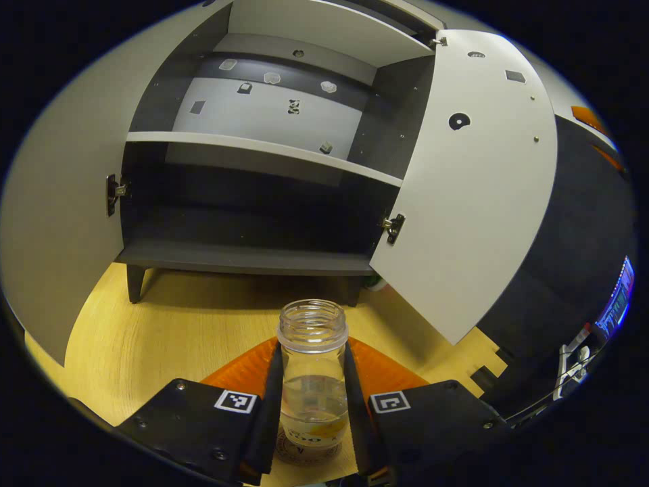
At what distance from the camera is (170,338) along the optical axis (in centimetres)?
24.4

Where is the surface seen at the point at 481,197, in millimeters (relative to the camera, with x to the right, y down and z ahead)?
(201, -66, 217)

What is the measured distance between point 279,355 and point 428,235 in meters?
0.268

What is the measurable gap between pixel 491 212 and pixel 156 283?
0.573 metres

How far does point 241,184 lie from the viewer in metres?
0.465

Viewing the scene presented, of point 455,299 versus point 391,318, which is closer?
point 455,299

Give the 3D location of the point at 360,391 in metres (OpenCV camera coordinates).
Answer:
(0.018, 0.079, 0.079)

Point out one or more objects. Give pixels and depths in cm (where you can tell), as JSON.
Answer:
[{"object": "round brown coaster", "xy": [307, 454]}, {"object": "clear uncapped bottle", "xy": [313, 379]}, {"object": "white cabinet", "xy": [261, 145], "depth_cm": 23.8}]

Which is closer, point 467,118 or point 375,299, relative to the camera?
point 467,118

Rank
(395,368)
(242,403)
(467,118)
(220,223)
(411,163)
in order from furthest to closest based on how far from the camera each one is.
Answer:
(220,223) → (411,163) → (467,118) → (395,368) → (242,403)

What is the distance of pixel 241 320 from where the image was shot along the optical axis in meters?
0.335

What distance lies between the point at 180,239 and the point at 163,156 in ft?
0.849

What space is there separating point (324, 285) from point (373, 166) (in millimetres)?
330

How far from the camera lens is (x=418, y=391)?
0.064 m

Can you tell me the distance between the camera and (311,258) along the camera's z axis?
366 mm

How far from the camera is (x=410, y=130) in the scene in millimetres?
346

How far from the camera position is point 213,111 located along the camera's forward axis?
1.249 ft

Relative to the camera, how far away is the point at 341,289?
0.477m
